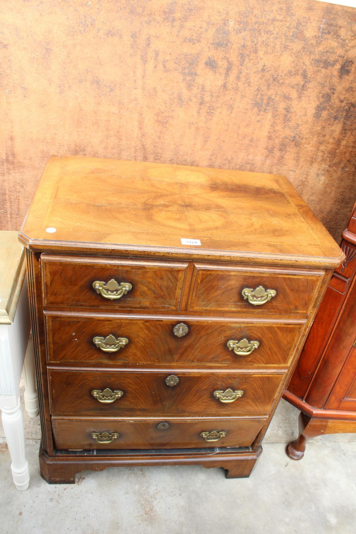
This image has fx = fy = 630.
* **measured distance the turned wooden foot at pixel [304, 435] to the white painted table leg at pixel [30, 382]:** 0.83 m
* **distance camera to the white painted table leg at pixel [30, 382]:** 1.85 m
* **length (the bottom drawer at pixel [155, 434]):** 0.56 m
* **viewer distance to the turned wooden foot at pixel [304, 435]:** 1.87 m
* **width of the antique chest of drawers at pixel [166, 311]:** 0.69 m
